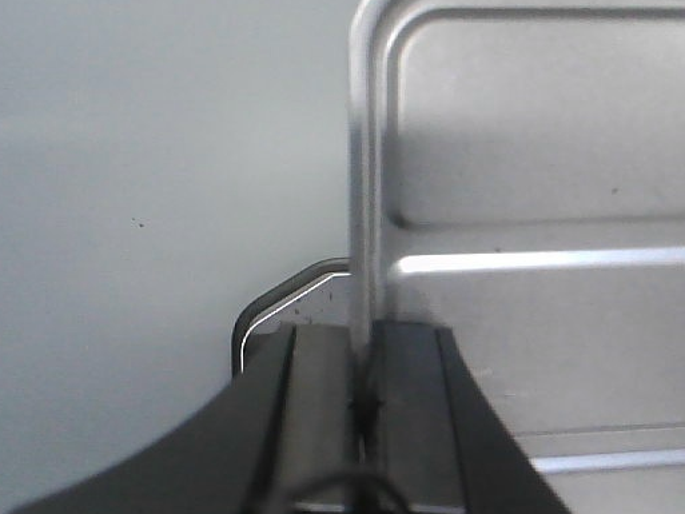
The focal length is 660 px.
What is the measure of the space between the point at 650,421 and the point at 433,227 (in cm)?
6.5

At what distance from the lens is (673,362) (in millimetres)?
140

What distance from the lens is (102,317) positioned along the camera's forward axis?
0.933m

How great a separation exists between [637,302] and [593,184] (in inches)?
1.04

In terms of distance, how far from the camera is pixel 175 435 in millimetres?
83

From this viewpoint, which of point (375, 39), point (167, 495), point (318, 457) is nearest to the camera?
point (167, 495)

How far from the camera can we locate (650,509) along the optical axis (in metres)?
0.149

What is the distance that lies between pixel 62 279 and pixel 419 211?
35.24 inches

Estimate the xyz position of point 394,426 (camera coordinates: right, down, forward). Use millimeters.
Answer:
(7, 23, 91)

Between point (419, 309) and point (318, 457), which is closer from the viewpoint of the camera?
point (318, 457)

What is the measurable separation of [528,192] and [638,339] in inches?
1.56

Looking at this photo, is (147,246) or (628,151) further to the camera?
(147,246)

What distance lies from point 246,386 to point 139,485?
0.028 metres

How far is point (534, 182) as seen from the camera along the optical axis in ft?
0.423

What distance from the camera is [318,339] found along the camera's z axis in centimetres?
11.8

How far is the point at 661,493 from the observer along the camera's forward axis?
14.8 centimetres

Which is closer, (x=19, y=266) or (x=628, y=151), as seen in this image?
(x=628, y=151)

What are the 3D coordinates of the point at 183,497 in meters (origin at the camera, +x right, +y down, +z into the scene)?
(-0.016, 0.025, 0.070)

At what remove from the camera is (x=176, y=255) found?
92.7cm

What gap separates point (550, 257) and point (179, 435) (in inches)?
3.21

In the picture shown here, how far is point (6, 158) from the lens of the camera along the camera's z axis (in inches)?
36.21

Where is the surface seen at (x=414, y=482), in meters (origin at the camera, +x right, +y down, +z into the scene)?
(0.009, 0.027, 0.081)

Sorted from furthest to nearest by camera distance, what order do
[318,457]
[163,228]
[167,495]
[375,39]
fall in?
[163,228] > [375,39] > [318,457] > [167,495]
